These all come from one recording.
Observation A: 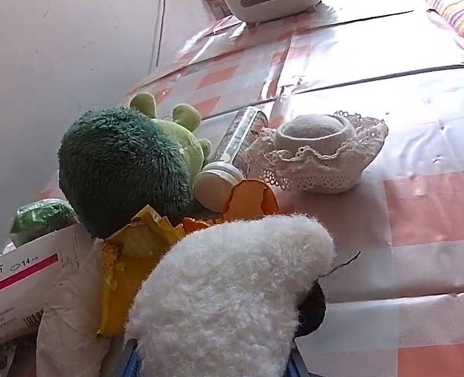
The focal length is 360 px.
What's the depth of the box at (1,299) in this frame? 0.201 m
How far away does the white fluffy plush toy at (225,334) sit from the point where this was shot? 0.091 m
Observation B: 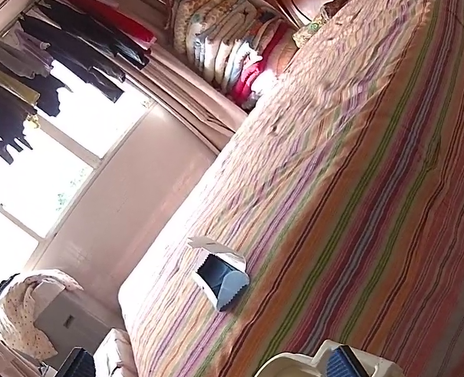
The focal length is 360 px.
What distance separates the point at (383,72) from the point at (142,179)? 2.536 m
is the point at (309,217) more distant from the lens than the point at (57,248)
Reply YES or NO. NO
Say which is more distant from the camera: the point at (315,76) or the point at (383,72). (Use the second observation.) the point at (315,76)
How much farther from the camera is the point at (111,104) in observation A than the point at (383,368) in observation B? 0.743 m
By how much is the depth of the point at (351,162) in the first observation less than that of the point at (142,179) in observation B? 2.687 m
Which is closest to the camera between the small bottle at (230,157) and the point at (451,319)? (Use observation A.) the point at (451,319)
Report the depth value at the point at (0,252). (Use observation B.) 2.396 m
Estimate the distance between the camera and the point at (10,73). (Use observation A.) 0.635 m
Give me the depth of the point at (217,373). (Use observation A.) 0.084 m
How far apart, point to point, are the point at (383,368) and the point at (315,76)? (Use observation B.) 0.947 m
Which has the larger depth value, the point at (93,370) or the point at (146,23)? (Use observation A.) the point at (146,23)
